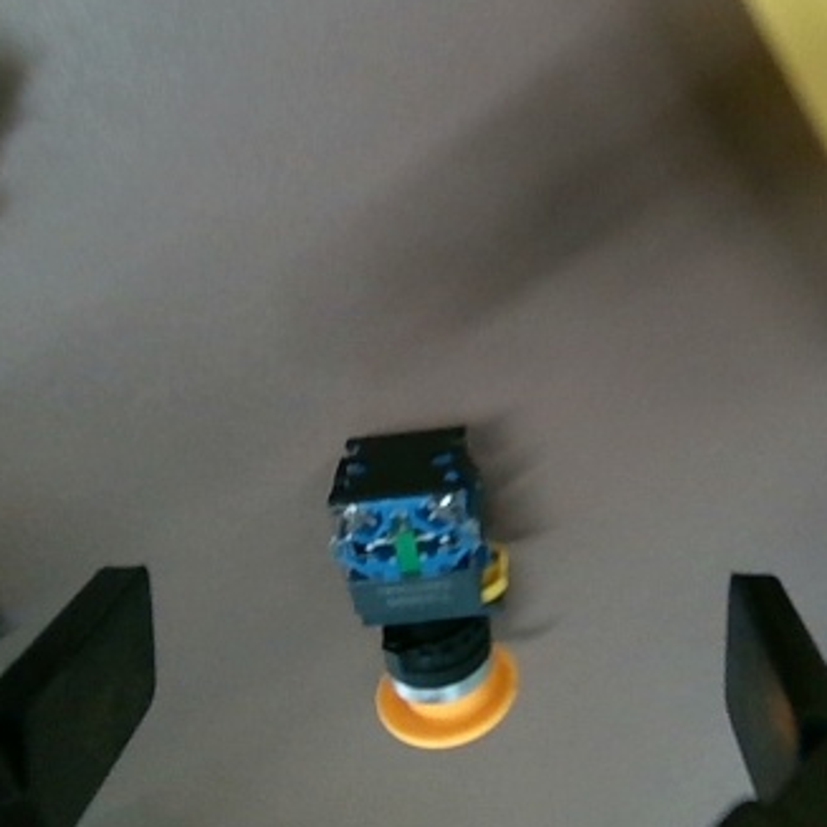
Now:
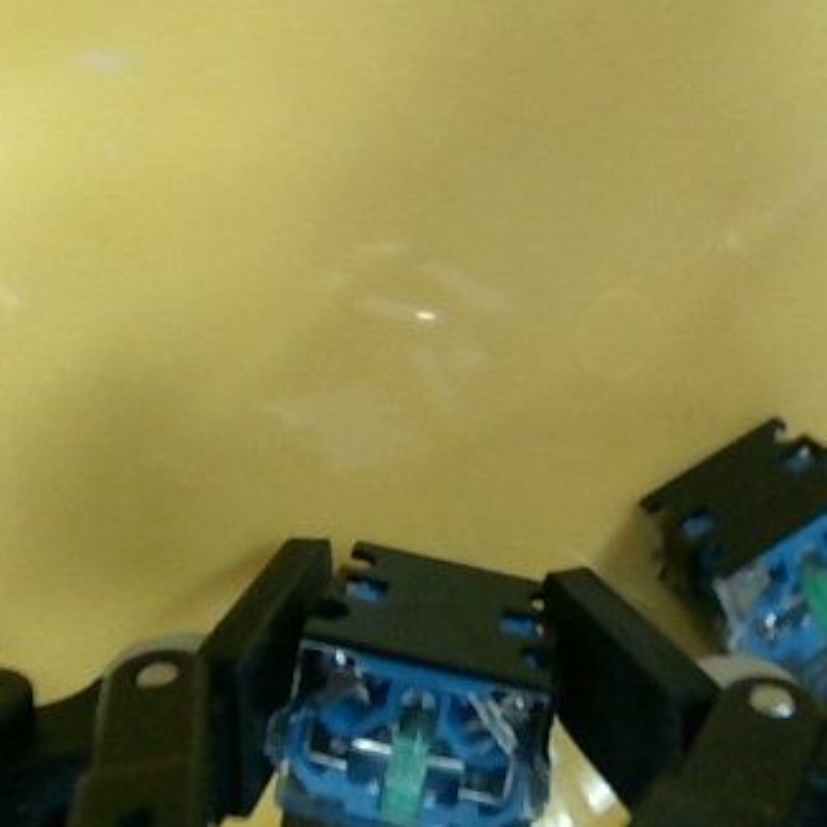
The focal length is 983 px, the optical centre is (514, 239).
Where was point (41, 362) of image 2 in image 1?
out of view
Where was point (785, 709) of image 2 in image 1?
on the gripper
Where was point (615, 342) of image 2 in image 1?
out of view
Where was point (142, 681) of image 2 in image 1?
on the gripper
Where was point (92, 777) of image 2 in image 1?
on the gripper
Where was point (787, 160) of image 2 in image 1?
out of view
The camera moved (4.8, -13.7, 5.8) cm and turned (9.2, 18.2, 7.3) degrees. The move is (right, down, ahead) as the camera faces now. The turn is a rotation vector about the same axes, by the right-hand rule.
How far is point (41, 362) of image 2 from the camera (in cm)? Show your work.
In image 1: out of view, so can't triangulate
Estimated depth ≈ 14.4 cm
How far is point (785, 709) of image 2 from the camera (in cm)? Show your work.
In image 1: it moves with the camera, so can't triangulate
Estimated depth ≈ 10.8 cm
